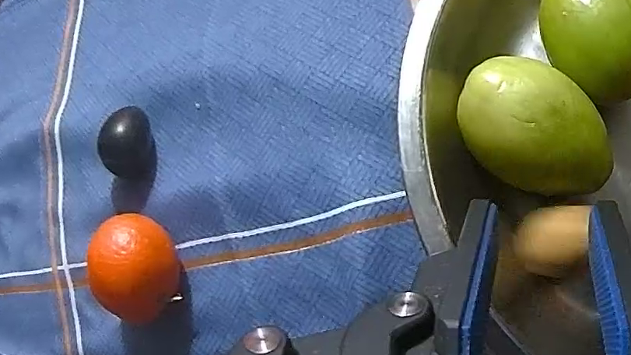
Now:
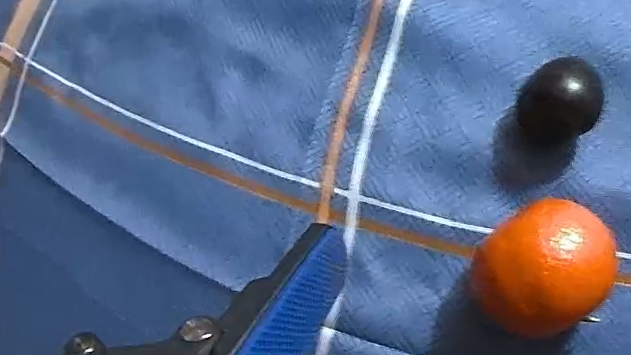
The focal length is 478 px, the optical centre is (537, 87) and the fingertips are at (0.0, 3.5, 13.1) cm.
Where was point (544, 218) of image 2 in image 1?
[101, 231]
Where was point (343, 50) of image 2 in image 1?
[41, 173]
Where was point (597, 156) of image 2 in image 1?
[168, 172]
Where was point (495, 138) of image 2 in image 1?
[112, 191]
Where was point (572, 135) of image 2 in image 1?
[150, 164]
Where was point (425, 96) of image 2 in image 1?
[80, 180]
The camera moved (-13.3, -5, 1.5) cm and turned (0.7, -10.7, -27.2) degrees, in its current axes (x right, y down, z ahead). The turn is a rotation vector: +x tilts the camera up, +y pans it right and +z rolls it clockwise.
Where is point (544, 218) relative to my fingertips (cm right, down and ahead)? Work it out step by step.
In image 1: (101, 231)
Lens distortion: too large to triangulate
Depth by eye ~ 11.4 cm
Right of the camera = (x - centre x) * depth / focal length = (544 - 537) * 11.4 / 478 = 0.2 cm
Down from the camera = (y - centre y) * depth / focal length = (218 - 87) * 11.4 / 478 = 3.1 cm
From the fingertips = (right, down, depth) - fingertips = (0.2, 3.1, 11.4) - (0.0, 3.5, 13.1) = (0.2, -0.4, -1.7) cm
Would the fingertips close on that exact spot? yes
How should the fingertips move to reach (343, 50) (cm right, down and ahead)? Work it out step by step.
In image 1: (41, 173)
Lens distortion: too large to triangulate
Depth by eye ~ 15.4 cm
Right of the camera ~ -6.6 cm
Down from the camera ~ -1.3 cm
From the fingertips = (right, down, depth) - fingertips = (-6.6, -1.3, 15.4) - (0.0, 3.5, 13.1) = (-6.6, -4.8, 2.3) cm
Would the fingertips close on that exact spot? no
